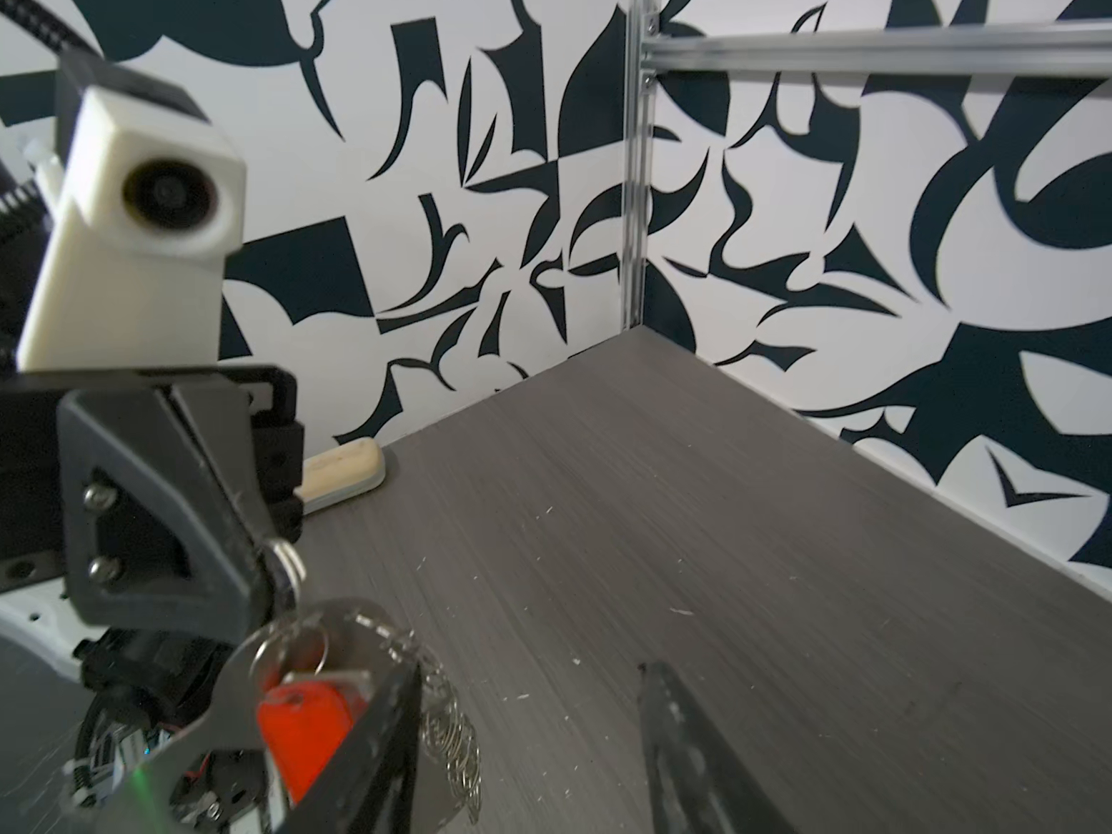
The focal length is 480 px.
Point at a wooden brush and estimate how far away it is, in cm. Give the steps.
Pixel: (341, 474)
Opposite edges: (330, 448), (349, 498)
Apparent size = sqrt((349 - 330)^2 + (498 - 448)^2) = 53 px
True size ≈ 6.9 cm
Distance = focal length * true size / apparent size = 480 * 6.9 / 53 = 62.5 cm
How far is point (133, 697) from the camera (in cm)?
35.4
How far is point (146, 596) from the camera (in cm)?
13.2
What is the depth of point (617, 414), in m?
0.721
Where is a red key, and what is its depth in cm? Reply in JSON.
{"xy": [306, 725], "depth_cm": 9.8}
